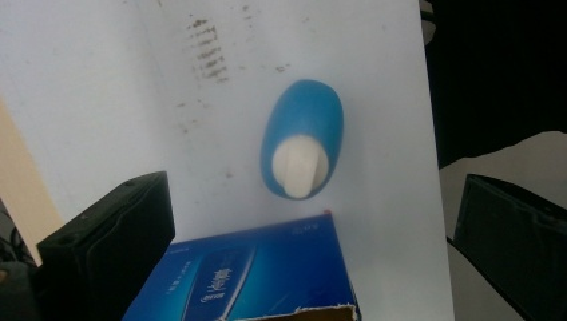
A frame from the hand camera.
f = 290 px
Input: Give the pixel coordinates of the bottle. Write "missing" for anything that's not in the picture.
Output: x=302, y=137
